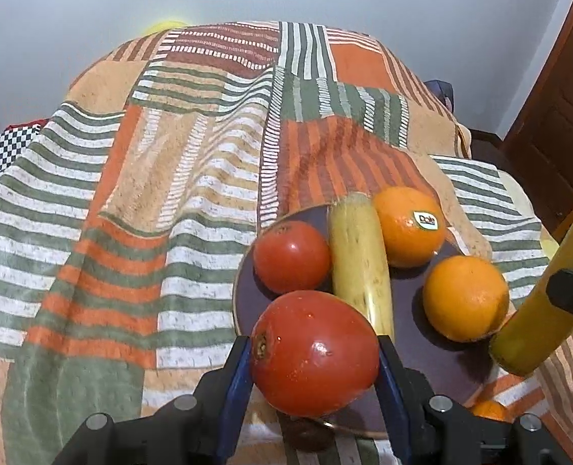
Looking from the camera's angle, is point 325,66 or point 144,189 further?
point 325,66

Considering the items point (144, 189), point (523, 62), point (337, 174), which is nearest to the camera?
point (144, 189)

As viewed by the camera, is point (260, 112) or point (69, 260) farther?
point (260, 112)

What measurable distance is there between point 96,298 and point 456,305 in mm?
246

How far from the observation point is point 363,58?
52.8 centimetres

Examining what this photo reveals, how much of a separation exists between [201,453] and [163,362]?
13.0 centimetres

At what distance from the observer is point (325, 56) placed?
0.501 m

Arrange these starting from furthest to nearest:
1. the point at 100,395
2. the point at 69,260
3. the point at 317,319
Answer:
1. the point at 69,260
2. the point at 100,395
3. the point at 317,319

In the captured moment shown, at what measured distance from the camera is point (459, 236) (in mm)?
265

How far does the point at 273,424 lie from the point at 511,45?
2.171 metres

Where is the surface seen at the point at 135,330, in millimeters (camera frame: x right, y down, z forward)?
(-104, 63, 185)

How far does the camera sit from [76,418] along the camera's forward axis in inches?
5.10

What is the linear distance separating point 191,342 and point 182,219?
0.319 feet

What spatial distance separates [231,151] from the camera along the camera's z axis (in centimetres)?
29.0

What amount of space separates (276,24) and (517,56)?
180.1 centimetres

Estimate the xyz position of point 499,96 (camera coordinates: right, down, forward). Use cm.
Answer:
(139.0, -96.7, 158.9)

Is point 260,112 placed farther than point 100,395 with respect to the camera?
Yes

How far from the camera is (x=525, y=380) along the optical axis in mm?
176

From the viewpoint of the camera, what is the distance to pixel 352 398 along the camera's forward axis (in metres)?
0.088

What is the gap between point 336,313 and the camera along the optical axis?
9.6cm

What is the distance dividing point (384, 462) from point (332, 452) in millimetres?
33

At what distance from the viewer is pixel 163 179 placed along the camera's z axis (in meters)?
0.285

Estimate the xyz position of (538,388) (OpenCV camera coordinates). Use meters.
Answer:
(0.211, 0.127, 0.172)
